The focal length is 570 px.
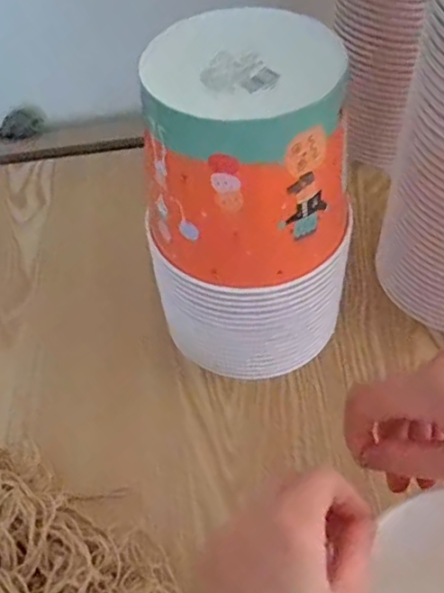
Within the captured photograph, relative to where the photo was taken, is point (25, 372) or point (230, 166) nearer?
point (230, 166)

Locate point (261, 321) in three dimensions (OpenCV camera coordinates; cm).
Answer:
(3.5, 2.2, 50.1)

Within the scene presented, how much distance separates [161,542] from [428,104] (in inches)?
14.88

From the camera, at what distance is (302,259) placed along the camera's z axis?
39.9cm

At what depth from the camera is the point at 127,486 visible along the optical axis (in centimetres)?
45.0

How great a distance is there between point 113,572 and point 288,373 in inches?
8.24

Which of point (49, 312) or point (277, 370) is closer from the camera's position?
point (277, 370)

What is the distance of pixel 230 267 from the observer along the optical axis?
395 millimetres

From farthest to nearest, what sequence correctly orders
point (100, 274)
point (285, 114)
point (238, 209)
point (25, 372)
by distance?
point (100, 274) → point (25, 372) → point (238, 209) → point (285, 114)

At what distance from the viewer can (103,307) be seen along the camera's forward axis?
22.52 inches

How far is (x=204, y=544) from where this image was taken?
425mm

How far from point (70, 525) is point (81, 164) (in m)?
0.43

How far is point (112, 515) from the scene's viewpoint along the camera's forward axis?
42.9 cm

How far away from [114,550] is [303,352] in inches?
8.57

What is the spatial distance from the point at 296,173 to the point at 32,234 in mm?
384

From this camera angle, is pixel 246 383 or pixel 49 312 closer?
pixel 246 383

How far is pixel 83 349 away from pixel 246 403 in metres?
0.17

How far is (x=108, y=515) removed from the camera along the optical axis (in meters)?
0.43

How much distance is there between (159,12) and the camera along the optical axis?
0.81 meters

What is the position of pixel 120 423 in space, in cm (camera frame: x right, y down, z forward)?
(-8.7, 10.8, 49.0)

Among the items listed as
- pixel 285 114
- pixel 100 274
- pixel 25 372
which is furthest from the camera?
pixel 100 274

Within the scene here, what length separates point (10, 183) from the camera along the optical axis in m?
0.69

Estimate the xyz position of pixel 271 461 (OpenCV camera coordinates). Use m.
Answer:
(0.040, 0.134, 0.463)
